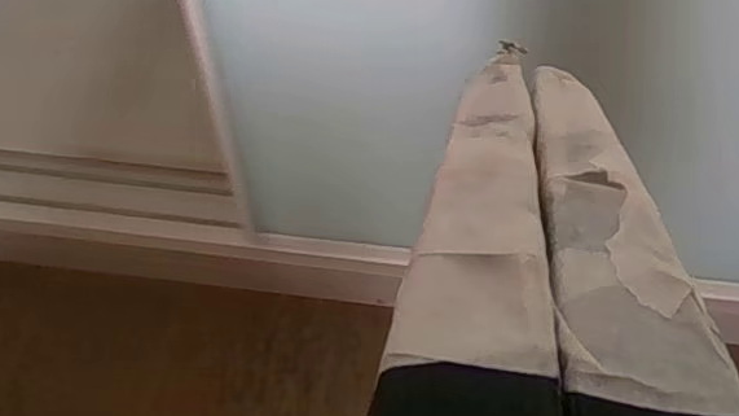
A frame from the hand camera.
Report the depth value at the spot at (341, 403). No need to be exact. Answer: 83 cm
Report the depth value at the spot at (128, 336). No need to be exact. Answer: 89 cm
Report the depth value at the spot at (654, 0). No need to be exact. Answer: 54 cm
